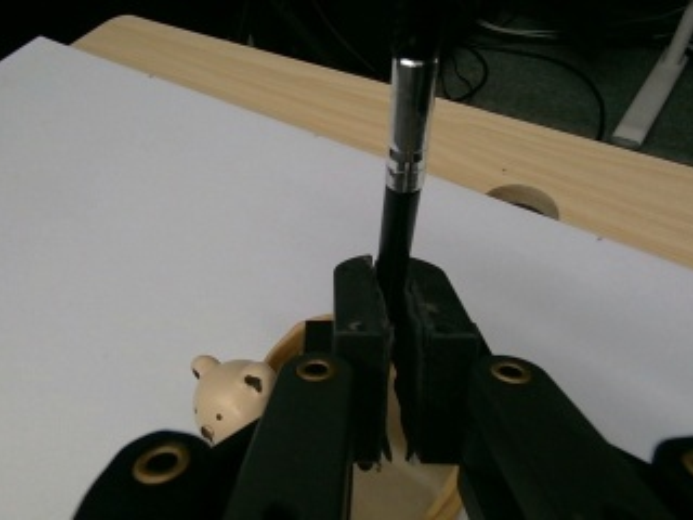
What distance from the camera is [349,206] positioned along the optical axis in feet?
0.971

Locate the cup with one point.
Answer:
(297, 345)

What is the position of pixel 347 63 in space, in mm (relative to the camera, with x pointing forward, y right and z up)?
(1433, 2, 598)

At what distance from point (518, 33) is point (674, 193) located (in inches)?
55.96

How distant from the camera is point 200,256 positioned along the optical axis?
291 mm

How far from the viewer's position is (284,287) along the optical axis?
10.54 inches

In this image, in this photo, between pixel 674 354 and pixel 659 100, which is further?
pixel 659 100

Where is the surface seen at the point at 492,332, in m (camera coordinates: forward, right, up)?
(0.231, 0.071, -0.036)

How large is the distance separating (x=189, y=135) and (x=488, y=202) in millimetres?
235

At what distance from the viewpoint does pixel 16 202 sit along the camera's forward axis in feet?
1.163

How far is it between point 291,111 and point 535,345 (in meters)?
0.279

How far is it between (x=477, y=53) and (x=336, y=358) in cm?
163.3

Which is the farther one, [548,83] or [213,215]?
[548,83]

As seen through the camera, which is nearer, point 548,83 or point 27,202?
point 27,202

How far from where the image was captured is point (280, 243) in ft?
0.943

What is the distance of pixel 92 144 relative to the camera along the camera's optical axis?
38.4cm

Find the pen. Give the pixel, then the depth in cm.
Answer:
(403, 163), 7.9 cm

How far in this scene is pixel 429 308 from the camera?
86 millimetres

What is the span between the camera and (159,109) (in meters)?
0.398
